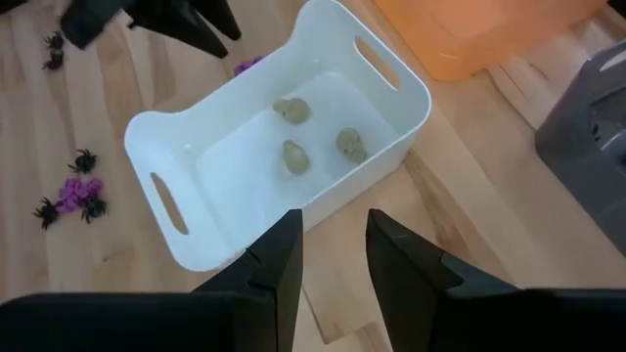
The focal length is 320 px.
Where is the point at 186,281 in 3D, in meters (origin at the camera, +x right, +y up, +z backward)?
(-0.107, -0.093, -0.273)

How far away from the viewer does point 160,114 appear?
25.0cm

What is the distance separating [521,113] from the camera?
0.27 meters

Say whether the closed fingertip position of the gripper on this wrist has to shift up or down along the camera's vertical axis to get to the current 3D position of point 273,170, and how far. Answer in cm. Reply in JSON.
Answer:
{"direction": "up", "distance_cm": 2.1}

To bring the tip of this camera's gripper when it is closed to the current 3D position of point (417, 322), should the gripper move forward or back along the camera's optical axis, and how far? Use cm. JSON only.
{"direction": "back", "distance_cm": 4.0}

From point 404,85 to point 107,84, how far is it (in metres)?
0.34

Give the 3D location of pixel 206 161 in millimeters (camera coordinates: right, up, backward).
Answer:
(-100, 11, -305)

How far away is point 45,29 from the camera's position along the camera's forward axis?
0.43 meters

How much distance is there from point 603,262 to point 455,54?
0.18m

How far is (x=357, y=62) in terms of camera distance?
0.27 m

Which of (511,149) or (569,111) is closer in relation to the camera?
(569,111)

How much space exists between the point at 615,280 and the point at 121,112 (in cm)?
46.3

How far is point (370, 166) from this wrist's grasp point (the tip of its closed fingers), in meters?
0.10

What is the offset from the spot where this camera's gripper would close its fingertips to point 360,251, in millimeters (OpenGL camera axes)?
(29, -44, -146)

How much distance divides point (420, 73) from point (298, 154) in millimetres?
140

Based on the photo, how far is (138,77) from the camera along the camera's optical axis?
0.36 metres

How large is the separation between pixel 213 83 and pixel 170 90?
51 mm

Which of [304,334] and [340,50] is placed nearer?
[304,334]

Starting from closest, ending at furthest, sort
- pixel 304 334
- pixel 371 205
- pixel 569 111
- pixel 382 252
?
pixel 382 252
pixel 569 111
pixel 304 334
pixel 371 205

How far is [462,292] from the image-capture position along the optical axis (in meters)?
0.06

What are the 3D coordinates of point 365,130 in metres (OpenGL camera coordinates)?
(0.048, 0.038, -0.285)

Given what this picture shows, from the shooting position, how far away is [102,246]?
11.75 inches

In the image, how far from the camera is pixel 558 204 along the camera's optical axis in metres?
0.24

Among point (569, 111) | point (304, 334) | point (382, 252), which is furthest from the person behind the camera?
point (304, 334)

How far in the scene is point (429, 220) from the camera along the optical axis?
0.832 feet

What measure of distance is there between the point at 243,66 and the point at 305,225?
0.18 m

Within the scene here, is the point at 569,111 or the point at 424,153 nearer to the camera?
the point at 569,111
